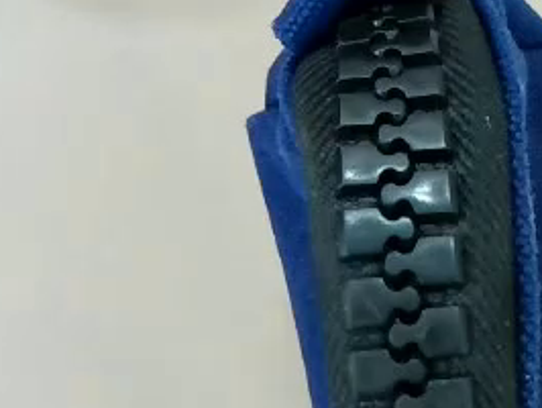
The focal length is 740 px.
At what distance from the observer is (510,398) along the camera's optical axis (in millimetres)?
71

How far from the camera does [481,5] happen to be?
79mm

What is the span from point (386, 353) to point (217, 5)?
1.052 feet

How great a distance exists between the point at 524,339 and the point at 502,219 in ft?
0.044

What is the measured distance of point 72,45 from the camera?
15.45 inches

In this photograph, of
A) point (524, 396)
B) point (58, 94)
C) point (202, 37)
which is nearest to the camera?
point (524, 396)

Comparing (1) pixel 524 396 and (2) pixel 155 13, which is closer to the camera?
(1) pixel 524 396

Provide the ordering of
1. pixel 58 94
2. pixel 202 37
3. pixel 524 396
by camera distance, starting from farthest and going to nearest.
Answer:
pixel 58 94 > pixel 202 37 > pixel 524 396

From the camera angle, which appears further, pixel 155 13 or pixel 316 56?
pixel 155 13

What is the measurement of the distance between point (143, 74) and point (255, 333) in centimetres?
14.9

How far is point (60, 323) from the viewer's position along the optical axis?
425mm

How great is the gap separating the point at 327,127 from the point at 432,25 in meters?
0.016

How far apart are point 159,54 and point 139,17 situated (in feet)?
0.076

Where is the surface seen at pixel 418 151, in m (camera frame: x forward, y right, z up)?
(0.070, 0.014, 0.005)

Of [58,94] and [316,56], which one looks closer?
[316,56]

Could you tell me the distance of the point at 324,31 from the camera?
89 millimetres

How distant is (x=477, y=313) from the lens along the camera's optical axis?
0.068 metres

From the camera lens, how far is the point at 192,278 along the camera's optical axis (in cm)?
39.5

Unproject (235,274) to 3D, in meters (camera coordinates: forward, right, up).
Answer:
(0.388, -0.019, -0.036)

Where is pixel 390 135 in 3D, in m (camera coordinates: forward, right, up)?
(0.071, 0.011, 0.007)

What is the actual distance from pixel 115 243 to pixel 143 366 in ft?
0.236

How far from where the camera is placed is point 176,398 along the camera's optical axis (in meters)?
0.412

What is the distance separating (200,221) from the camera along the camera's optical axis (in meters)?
0.389
